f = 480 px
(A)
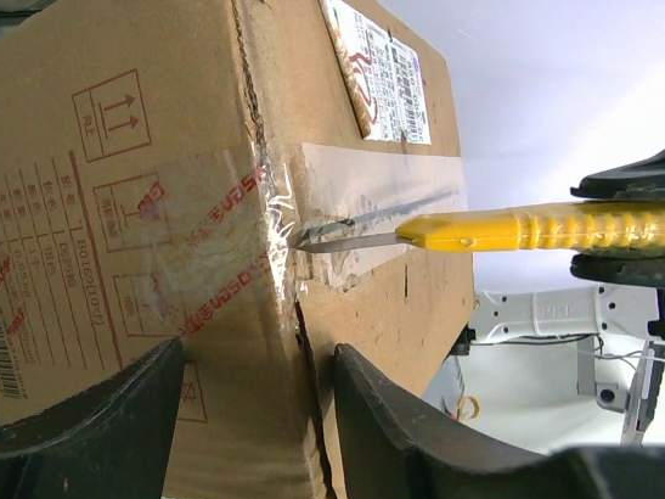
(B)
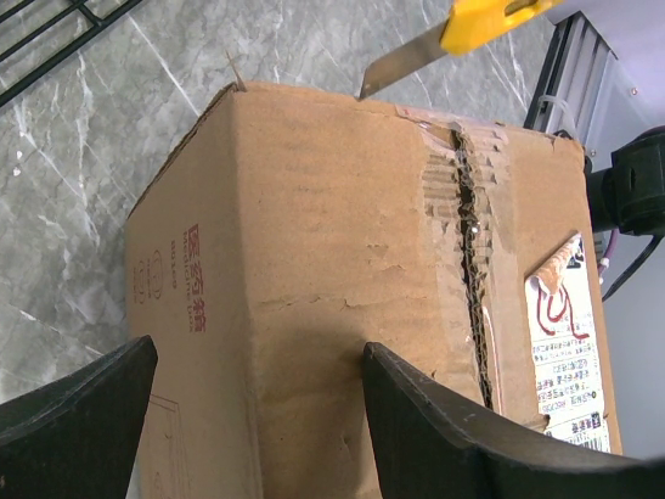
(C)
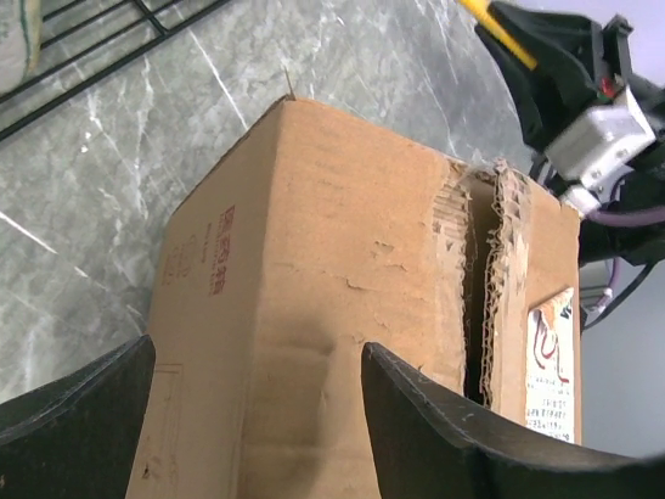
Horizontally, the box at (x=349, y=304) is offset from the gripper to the right.
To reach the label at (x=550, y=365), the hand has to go right.
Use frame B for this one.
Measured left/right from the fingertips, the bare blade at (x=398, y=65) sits 44 millimetres to the right.
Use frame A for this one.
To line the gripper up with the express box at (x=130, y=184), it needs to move 39 millimetres to the left.
